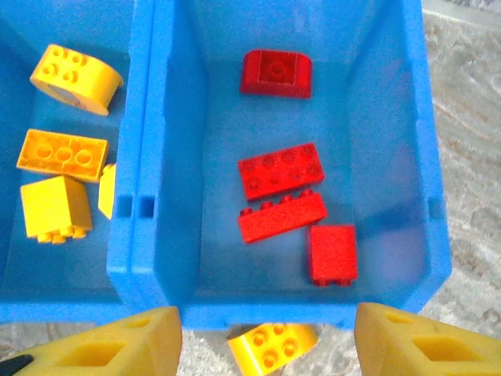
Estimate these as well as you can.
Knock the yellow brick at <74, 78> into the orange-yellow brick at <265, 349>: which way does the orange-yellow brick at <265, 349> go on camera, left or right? Right.
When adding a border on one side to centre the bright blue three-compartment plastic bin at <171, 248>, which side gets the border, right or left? Left.
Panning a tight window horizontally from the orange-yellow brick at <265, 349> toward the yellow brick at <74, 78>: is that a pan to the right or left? Left.
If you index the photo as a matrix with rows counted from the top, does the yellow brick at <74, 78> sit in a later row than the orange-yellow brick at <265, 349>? No.
